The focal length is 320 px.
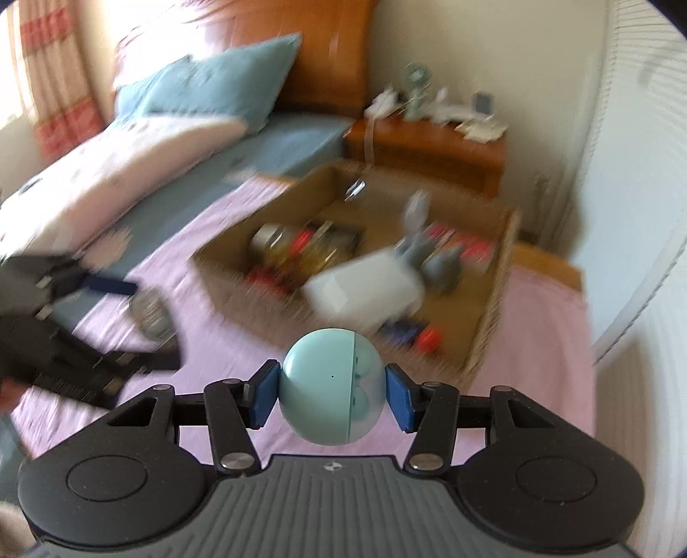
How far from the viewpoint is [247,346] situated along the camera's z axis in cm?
29.6

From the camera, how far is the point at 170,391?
8.3cm

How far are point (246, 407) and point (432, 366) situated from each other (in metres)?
0.13

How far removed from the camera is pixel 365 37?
812 millimetres

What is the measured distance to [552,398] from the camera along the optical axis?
23.5cm

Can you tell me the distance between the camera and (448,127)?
2.951ft

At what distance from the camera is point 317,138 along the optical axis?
86.9 centimetres

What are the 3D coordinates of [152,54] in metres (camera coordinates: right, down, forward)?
(-1.018, -1.344, 1.187)

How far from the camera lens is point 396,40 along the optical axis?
2.919 ft

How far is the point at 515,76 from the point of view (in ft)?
2.62

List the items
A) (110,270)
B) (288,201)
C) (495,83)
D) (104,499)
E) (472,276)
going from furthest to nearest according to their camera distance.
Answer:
(495,83) > (110,270) > (288,201) > (472,276) > (104,499)

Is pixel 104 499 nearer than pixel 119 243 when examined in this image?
Yes

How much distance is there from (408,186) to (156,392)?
0.36 meters

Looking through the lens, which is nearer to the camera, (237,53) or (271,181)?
(271,181)

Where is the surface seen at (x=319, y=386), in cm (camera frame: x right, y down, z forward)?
(-0.6, 3.5, 11.9)

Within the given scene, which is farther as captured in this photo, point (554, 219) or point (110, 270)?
point (554, 219)

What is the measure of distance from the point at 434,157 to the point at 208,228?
0.67m

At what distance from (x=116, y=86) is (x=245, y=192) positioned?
201.9 cm

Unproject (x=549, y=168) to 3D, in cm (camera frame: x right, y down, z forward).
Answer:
(83.8, -49.3, 97.0)

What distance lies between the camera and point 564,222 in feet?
3.30

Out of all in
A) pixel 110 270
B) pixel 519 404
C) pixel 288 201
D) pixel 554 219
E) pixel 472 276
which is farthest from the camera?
pixel 554 219

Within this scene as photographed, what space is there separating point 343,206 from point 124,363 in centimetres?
34.9

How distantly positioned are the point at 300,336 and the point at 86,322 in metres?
0.31
